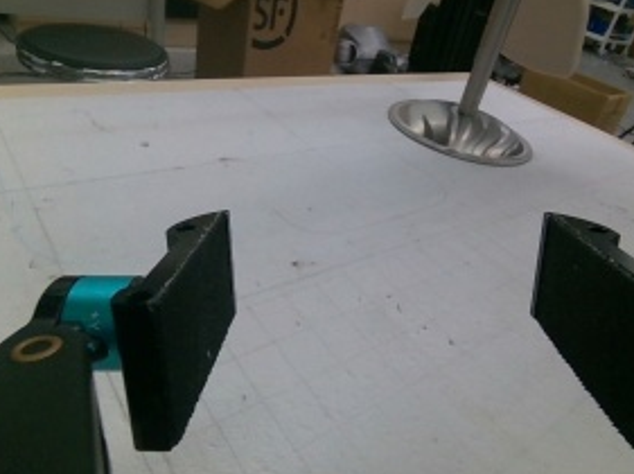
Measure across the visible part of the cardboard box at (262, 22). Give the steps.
Physical size ≈ 54.3 cm
Opposite edges: (199, 22), (337, 22)
Size in pixels = 337 − 199 = 138 px
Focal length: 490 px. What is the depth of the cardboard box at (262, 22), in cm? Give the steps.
Depth = focal length × physical size / size in pixels = 490 × 54.3 / 138 = 192.8 cm
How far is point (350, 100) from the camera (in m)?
0.506
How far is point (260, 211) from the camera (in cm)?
30.3
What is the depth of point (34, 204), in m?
0.263
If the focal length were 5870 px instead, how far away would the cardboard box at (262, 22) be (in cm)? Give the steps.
Depth = focal length × physical size / size in pixels = 5870 × 54.3 / 138 = 2309.7 cm
